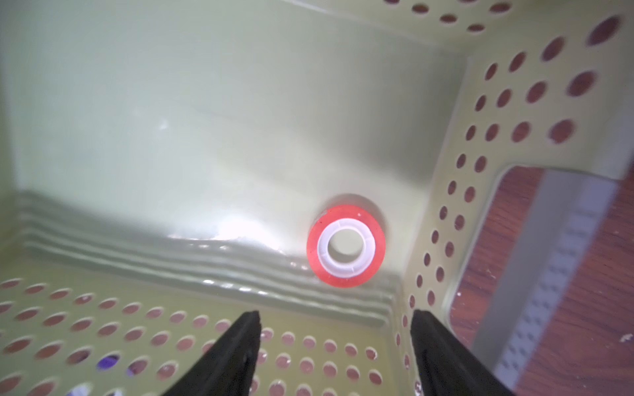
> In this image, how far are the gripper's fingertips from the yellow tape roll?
The camera can't see the yellow tape roll from here.
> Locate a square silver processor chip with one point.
I can't answer that: there isn't a square silver processor chip in the photo.
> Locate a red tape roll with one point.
(344, 272)
